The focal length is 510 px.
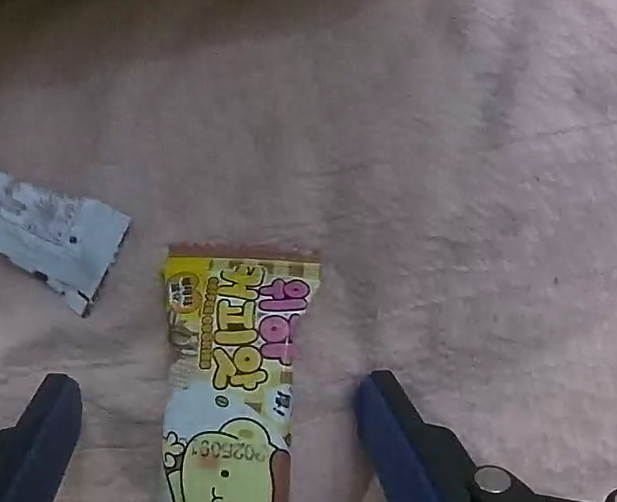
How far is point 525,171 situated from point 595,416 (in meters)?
0.058

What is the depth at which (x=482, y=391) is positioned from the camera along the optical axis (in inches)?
4.15

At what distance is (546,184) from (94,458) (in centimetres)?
12.8

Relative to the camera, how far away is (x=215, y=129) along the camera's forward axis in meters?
0.119

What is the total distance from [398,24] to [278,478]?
0.109m

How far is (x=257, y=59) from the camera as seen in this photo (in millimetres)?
119

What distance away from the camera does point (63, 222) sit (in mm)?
115

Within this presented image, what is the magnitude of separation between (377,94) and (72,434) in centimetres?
10.5

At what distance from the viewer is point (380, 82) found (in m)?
0.116

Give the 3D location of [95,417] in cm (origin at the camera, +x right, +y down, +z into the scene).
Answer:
(-5.2, 4.2, 11.5)

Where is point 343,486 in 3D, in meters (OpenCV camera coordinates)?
(0.010, 0.053, 0.107)

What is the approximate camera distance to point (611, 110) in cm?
10.6

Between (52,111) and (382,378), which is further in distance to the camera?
(52,111)

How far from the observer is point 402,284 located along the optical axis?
0.111m

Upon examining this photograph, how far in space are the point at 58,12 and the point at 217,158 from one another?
0.071 meters

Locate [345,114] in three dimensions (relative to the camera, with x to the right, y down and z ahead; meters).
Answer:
(0.009, -0.032, 0.116)

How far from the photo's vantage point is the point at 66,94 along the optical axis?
0.406ft

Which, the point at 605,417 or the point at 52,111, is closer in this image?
the point at 605,417

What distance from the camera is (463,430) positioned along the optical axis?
106 millimetres

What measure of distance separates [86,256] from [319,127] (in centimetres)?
6.4
